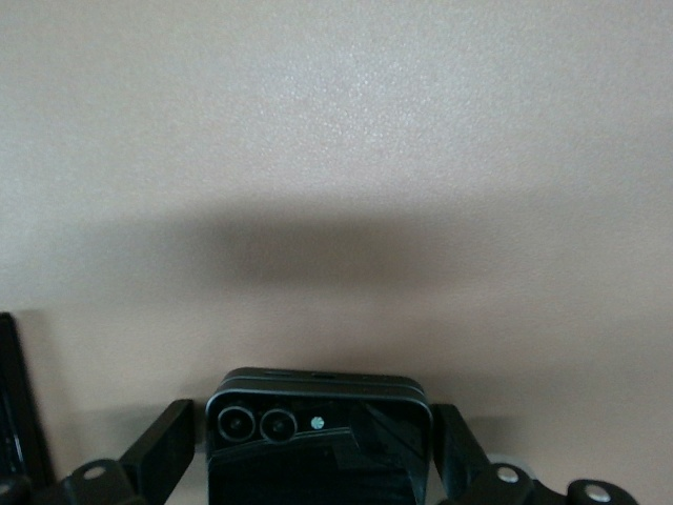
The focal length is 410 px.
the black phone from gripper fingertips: 39 mm
